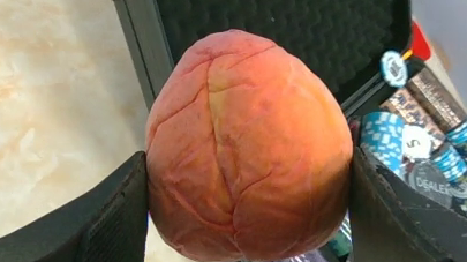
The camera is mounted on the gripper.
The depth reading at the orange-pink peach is 4.8 in.
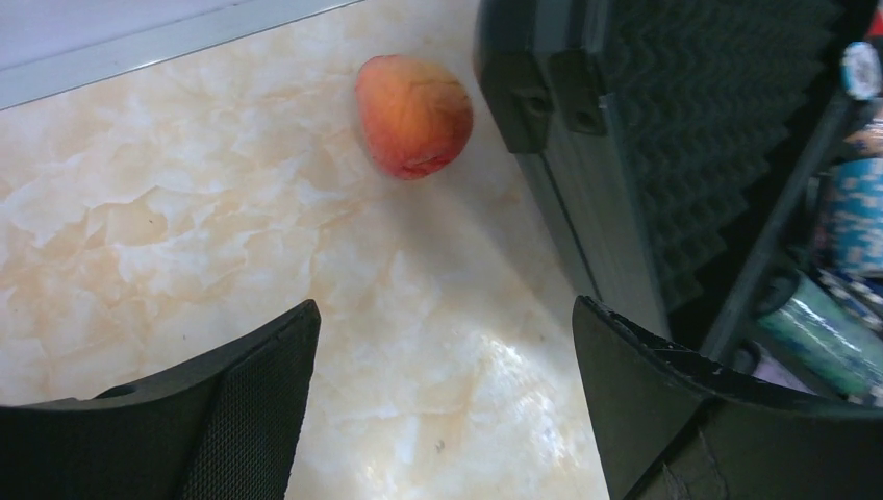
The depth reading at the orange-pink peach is 8.6 in.
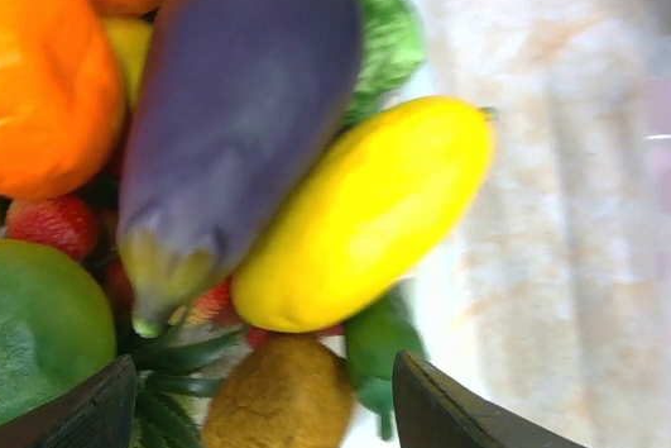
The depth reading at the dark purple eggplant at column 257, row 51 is 6.8 in.
